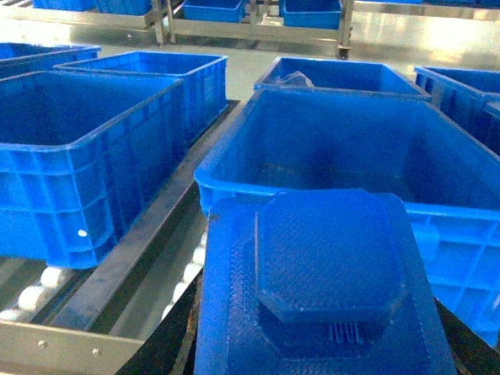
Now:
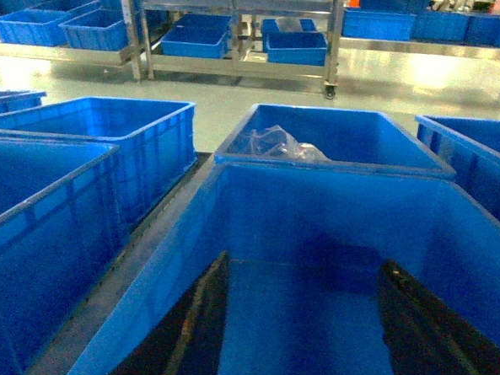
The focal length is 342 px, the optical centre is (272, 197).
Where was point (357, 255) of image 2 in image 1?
[357, 159]
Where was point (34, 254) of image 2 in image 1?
[146, 137]
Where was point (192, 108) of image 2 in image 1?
[225, 60]
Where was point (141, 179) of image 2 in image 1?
[193, 110]
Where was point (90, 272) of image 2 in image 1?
[168, 165]
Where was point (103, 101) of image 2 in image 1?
[150, 55]
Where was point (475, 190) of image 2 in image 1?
[453, 118]
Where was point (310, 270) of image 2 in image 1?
[323, 170]
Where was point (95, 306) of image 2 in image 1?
[177, 182]
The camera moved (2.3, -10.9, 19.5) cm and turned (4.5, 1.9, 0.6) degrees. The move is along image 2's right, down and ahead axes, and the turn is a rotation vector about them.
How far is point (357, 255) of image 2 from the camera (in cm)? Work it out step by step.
Match in image 1: (357, 159)
Lens distortion: small
Without the rotation = (357, 159) rotated by (-4.5, -1.9, -0.6) degrees = (344, 185)
Disparity in y = 185 − 255 = -70 px
Pixels from centre = 185 − 197 = -12 px
Depth = (focal length × move down − pixels from centre × move ahead) / disparity = (342 × (-10.9) − (-12) × 19.5) / (-70) = (-3727.8 − (-234)) / (-70) = -3493.8 / (-70) = 49.9 cm
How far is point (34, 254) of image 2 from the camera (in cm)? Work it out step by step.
Match in image 1: (146, 137)
Lens distortion: small
Without the rotation = (146, 137) rotated by (-4.5, -1.9, -0.6) degrees = (134, 165)
Disparity in x = 134 − 34 = 100 px
Pixels from centre = 134 − 272 = -138 px
Depth = (focal length × move right − pixels from centre × move ahead) / disparity = (342 × 2.3 − (-138) × 19.5) / 100 = (786.6 − (-2691)) / 100 = 3477.6 / 100 = 34.8 cm
